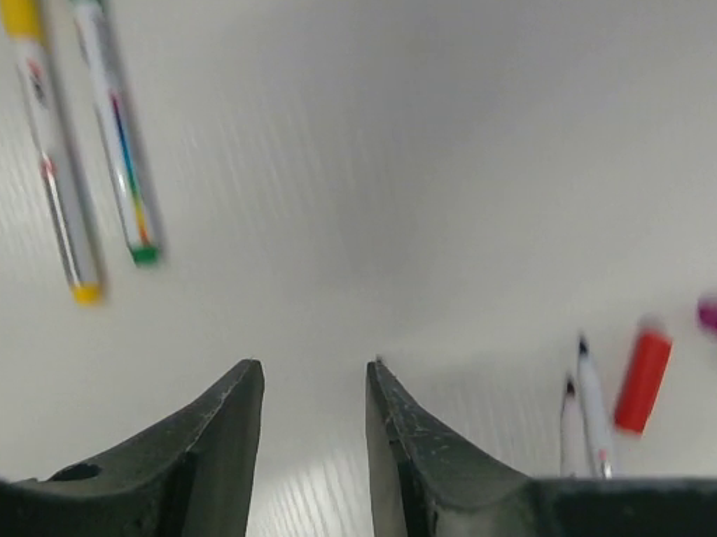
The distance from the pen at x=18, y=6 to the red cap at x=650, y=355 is 275 mm.
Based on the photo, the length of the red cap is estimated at 42 mm.
